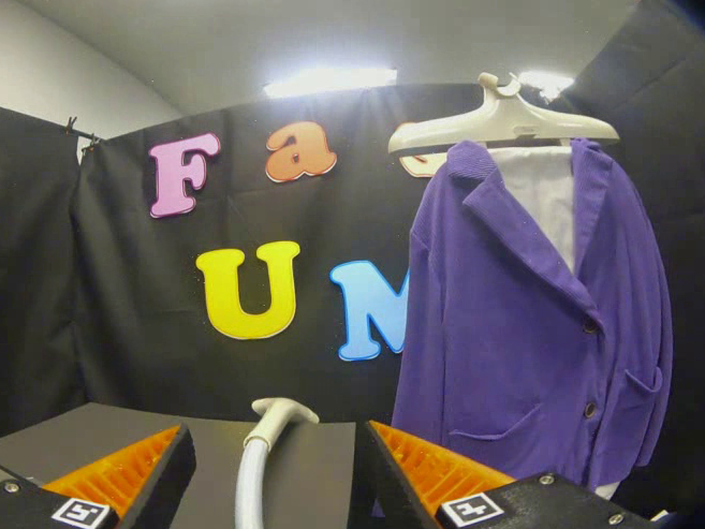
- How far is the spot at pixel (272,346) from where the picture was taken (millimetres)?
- roughly 964 millimetres
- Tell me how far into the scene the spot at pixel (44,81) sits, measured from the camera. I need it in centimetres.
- roughly 96.5 centimetres
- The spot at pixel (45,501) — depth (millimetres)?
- roughly 44 millimetres
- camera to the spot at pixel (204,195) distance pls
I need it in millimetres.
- roughly 1041 millimetres
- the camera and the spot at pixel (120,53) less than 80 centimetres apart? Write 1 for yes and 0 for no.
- 0
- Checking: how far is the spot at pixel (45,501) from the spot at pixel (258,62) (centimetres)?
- roughly 299.6 centimetres
